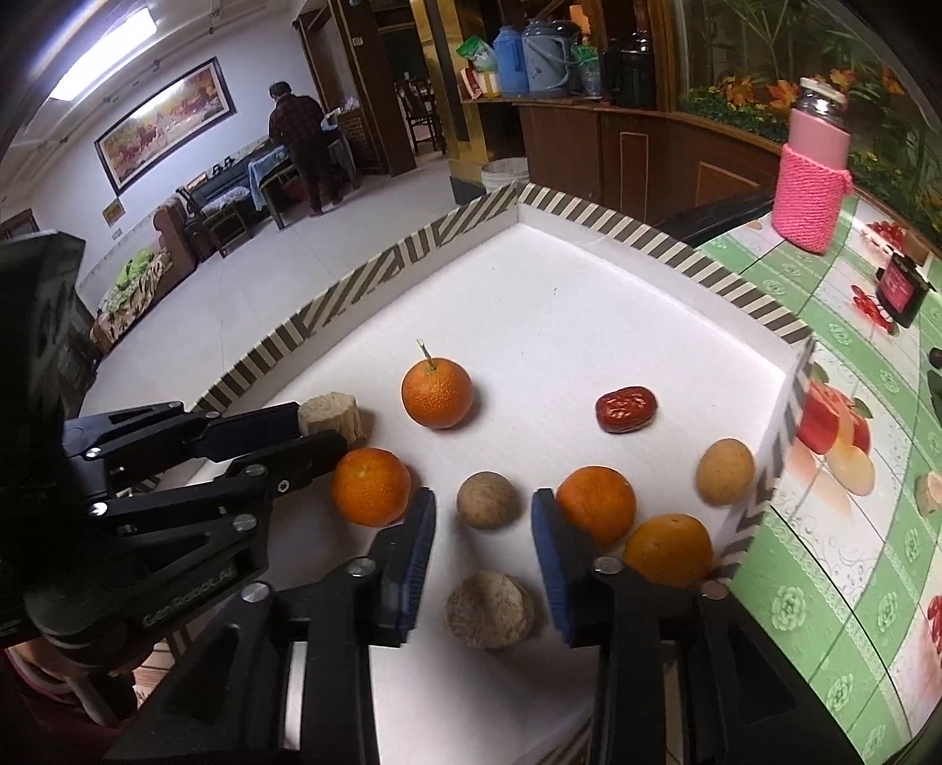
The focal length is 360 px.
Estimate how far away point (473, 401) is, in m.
0.17
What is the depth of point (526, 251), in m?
0.23
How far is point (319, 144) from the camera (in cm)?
222.5
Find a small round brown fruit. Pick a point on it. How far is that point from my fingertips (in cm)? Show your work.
Where the fingertips would meet: at (484, 505), depth ≈ 12.9 cm
Small round brown fruit: at (488, 503), depth ≈ 12.7 cm
Forward = object depth - fingertip depth = 12.7 - 12.9 = -0.2 cm
Right of the fingertips ≈ 0.2 cm
Down from the fingertips ≈ -0.1 cm
Total distance = √(forward² + right² + down²) = √((-0.2)² + 0.2² + (-0.1)²) = 0.3 cm
